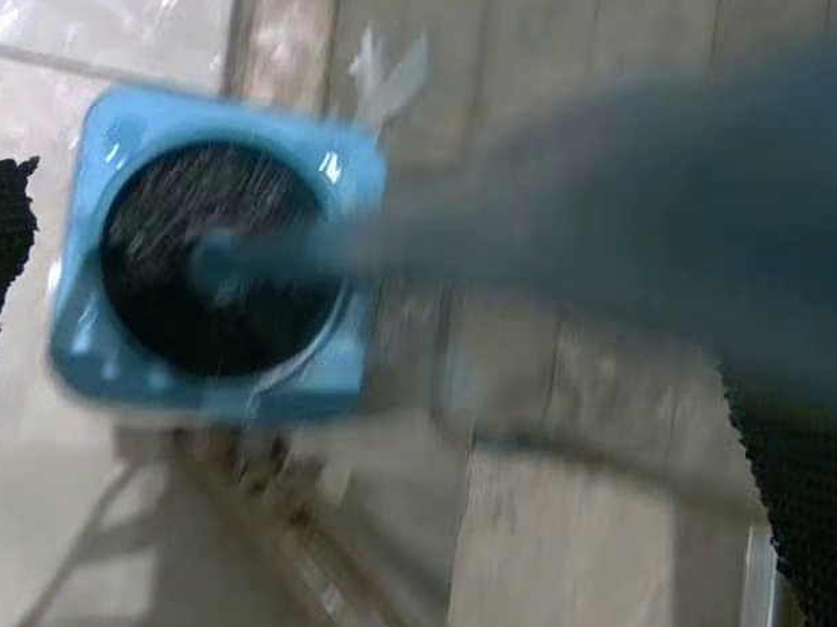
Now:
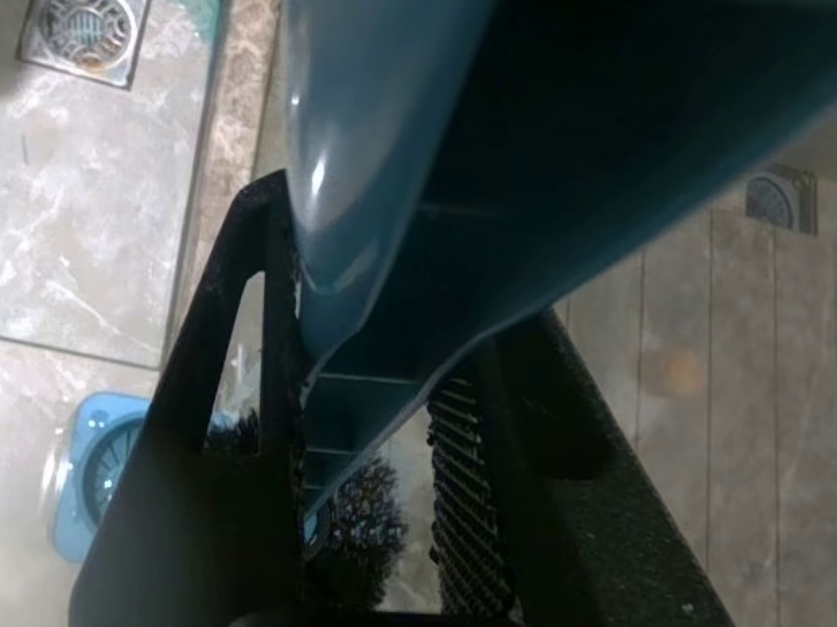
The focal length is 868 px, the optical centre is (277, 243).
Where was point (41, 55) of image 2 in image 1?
out of view
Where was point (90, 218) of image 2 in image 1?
out of view
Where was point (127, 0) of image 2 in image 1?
out of view
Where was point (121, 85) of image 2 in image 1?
out of view
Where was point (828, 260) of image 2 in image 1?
out of view
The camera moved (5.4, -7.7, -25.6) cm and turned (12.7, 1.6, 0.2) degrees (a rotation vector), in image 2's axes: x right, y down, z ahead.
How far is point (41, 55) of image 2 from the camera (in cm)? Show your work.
In image 1: out of view, so can't triangulate
Estimated depth: about 75.0 cm
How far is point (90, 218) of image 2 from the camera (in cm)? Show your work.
In image 1: out of view, so can't triangulate
Estimated depth: about 72.4 cm
